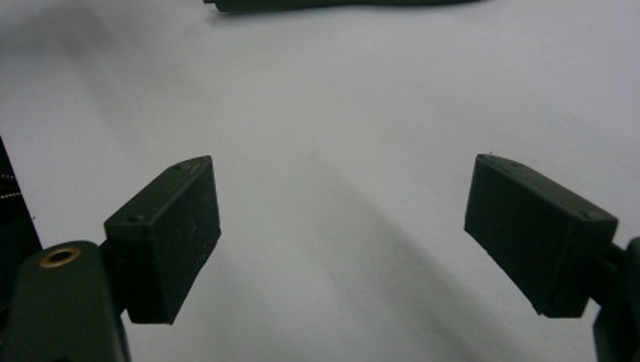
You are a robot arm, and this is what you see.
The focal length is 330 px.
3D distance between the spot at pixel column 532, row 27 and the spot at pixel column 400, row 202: 13.7 centimetres
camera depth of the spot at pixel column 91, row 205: 18.4 centimetres
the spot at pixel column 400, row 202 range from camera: 15.1 centimetres
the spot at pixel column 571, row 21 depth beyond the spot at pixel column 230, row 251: 3.1 centimetres
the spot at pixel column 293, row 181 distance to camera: 16.8 centimetres
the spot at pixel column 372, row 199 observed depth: 15.5 centimetres
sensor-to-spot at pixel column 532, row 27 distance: 19.0 centimetres
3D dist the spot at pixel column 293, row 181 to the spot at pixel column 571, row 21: 18.3 centimetres
